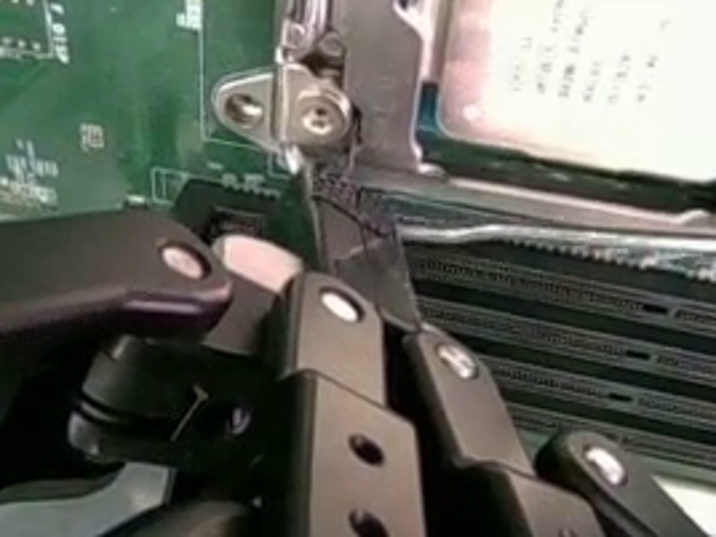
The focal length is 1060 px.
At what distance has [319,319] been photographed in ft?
0.39

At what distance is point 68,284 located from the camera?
100 millimetres

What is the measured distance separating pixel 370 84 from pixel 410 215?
27 millimetres

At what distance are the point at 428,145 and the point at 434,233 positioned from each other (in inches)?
0.71

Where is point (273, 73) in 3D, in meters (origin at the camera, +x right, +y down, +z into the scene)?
(-0.012, -0.027, 0.146)

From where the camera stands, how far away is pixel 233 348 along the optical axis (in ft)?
0.38

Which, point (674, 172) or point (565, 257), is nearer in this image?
point (674, 172)

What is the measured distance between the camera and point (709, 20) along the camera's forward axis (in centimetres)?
12.6

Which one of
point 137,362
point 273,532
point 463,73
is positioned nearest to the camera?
point 273,532

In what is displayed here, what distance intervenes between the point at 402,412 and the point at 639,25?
5.3 cm

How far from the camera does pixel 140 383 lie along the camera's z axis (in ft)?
0.36

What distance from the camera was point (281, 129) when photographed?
0.496ft

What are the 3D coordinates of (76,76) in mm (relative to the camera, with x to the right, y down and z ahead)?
(-43, -29, 159)

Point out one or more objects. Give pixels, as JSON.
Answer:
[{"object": "thin wire locking lever", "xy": [655, 233]}]

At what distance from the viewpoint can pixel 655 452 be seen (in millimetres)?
184

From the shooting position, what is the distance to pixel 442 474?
110mm

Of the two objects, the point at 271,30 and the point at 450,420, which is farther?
the point at 271,30

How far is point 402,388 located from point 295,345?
0.069 ft
